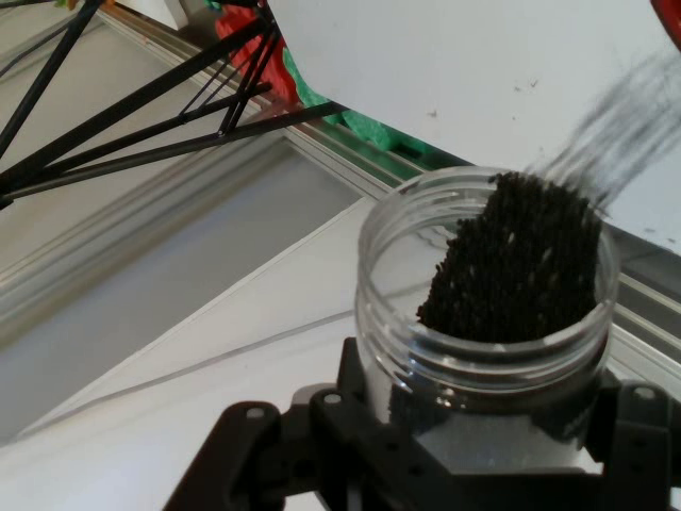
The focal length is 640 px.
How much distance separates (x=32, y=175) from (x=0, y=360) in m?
0.308

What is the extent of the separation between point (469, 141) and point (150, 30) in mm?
1537

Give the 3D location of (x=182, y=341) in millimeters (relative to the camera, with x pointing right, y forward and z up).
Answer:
(-209, 852, -114)

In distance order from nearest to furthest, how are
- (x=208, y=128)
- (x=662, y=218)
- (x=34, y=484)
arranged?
(x=662, y=218), (x=34, y=484), (x=208, y=128)

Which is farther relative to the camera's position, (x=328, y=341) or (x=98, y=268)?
(x=98, y=268)

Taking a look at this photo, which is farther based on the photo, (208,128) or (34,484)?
(208,128)

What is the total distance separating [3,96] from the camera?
197.9 cm

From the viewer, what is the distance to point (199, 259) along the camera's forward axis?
3.224 ft

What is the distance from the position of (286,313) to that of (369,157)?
249mm

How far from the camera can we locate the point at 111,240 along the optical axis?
1.044 meters

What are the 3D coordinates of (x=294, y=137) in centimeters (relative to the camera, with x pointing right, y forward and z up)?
(-7.8, 108.8, 19.9)

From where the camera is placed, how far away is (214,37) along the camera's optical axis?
1.616 m

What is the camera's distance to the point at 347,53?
25.40 inches

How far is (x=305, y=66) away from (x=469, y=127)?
31.2 cm

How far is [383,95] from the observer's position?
2.073ft

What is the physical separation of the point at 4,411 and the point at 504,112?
2.467 ft

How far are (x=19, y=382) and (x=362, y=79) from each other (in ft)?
2.072

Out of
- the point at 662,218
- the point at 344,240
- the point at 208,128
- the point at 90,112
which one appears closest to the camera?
the point at 662,218

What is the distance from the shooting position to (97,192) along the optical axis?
1142mm

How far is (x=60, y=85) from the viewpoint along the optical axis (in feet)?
6.128

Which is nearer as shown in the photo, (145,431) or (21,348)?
(145,431)

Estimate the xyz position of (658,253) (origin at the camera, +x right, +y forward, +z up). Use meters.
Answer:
(0.279, 0.572, 0.001)

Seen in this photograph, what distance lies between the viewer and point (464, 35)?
45.6 cm
